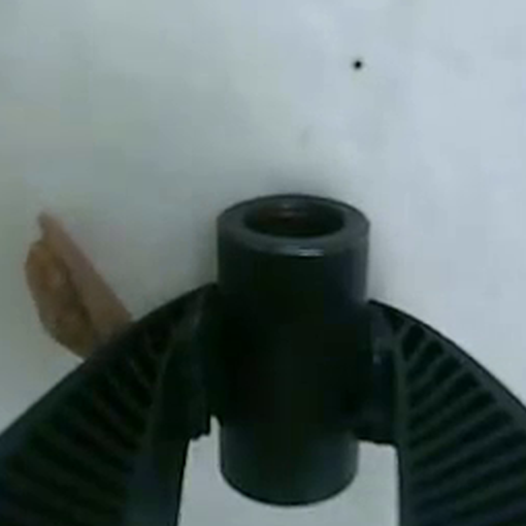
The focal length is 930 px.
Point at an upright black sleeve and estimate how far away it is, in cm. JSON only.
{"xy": [291, 314], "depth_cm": 10.6}
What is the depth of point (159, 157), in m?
0.112
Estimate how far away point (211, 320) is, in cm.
11.4
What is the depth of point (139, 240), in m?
0.117
